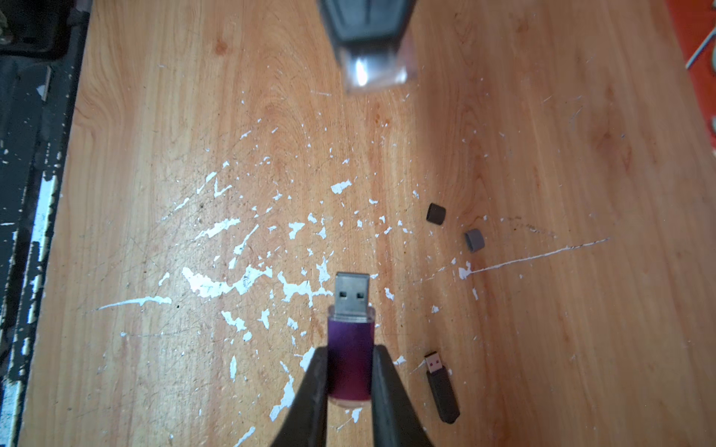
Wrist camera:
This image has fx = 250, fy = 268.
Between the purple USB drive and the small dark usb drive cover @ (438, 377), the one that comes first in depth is the purple USB drive.
